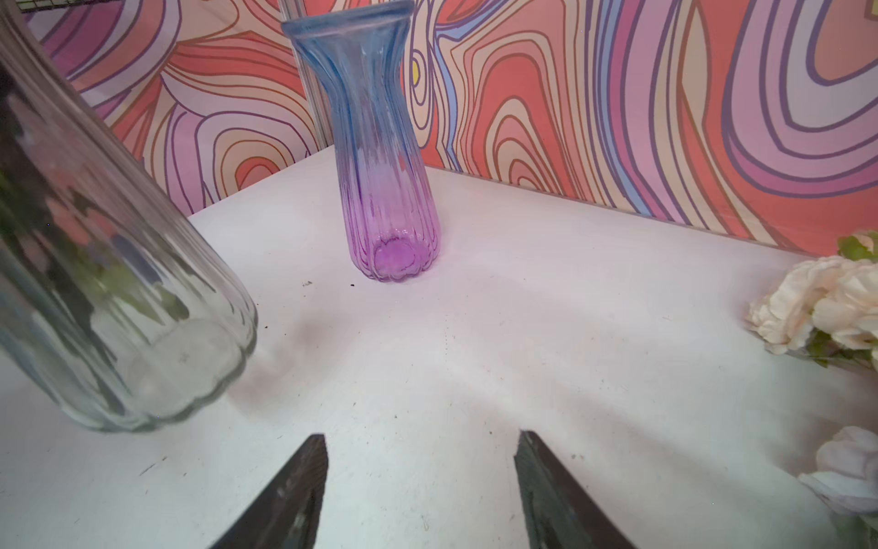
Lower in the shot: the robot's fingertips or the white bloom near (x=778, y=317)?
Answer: The robot's fingertips
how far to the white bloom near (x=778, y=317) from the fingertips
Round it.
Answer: Approximately 29 cm
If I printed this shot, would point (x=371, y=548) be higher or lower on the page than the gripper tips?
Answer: Lower
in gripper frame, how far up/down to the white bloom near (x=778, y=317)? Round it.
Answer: Down 4 cm
